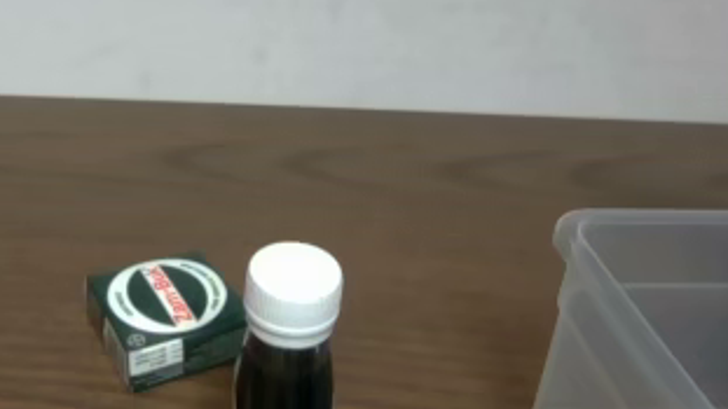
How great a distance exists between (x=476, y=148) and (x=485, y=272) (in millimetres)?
167

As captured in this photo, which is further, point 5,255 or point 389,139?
point 389,139

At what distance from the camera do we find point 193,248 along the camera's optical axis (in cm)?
43.1

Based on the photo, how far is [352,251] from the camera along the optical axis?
45.2 cm

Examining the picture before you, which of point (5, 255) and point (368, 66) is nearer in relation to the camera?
point (5, 255)

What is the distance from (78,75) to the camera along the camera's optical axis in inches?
22.91

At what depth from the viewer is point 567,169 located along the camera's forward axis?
1.912 feet

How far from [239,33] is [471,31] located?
0.18 m

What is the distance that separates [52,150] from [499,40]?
0.35 meters

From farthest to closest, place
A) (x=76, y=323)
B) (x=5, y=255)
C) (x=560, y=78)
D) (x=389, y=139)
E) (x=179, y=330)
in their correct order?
(x=560, y=78) → (x=389, y=139) → (x=5, y=255) → (x=76, y=323) → (x=179, y=330)

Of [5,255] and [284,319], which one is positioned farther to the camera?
[5,255]

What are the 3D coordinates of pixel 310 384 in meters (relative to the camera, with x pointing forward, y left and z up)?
(0.238, 0.017, -0.056)

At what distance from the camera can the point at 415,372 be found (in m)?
0.37

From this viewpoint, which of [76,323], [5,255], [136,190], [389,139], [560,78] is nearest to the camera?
[76,323]

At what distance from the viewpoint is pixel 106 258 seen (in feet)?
1.34

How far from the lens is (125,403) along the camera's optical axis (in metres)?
0.32

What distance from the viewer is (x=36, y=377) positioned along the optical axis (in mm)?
324

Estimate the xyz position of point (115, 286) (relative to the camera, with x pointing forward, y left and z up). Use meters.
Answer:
(0.344, 0.117, -0.039)

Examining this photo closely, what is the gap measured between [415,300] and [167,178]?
0.19 metres

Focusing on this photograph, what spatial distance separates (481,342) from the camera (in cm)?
39.6

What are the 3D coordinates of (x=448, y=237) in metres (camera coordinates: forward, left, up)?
(0.480, -0.049, -0.020)

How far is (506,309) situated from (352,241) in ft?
0.32

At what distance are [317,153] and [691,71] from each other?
0.32 m
